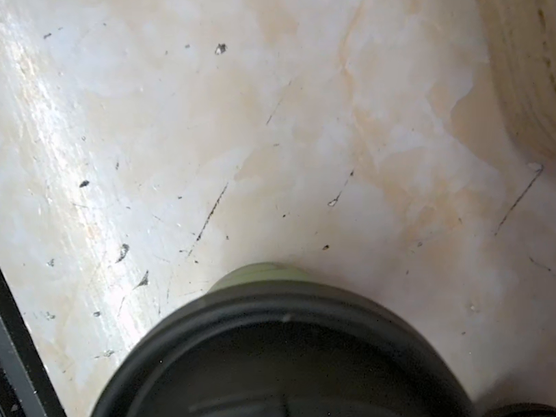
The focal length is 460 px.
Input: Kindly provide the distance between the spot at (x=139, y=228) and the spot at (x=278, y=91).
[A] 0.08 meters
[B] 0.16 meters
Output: A
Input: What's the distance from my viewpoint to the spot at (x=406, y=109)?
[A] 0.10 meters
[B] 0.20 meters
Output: B
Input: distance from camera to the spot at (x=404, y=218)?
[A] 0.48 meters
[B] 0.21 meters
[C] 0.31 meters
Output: B
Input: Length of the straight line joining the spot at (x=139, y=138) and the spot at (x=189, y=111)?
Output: 0.02 meters
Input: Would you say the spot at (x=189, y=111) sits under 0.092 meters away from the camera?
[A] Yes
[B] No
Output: B
